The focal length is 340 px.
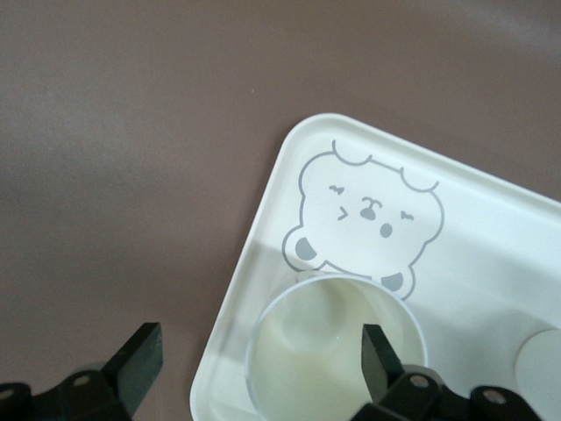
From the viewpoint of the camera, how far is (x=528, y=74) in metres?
0.242

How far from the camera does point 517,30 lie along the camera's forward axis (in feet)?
0.795

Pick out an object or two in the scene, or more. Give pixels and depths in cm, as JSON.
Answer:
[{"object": "cup", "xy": [325, 351], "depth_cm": 21.7}, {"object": "tray", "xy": [491, 229], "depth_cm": 23.3}]

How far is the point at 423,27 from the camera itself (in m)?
0.238

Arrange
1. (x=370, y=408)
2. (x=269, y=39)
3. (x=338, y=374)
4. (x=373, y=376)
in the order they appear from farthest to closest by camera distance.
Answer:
(x=269, y=39) → (x=338, y=374) → (x=373, y=376) → (x=370, y=408)

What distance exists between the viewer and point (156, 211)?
220mm

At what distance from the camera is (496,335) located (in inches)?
9.11

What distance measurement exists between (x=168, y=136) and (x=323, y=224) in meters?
0.117

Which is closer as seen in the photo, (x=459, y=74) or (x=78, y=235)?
(x=78, y=235)

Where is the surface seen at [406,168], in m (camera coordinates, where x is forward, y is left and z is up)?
(0.230, -0.083, 0.031)

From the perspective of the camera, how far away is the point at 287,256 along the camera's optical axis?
0.221 meters

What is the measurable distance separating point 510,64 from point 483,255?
13.8cm

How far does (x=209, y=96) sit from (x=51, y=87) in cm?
10.2

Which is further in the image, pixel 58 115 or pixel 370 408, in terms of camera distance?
pixel 58 115

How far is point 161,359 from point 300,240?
108 millimetres

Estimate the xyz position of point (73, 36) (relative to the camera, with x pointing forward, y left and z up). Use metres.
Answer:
(0.221, 0.138, 0.117)

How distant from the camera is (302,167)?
22.4cm

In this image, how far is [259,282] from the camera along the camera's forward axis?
21.9 centimetres
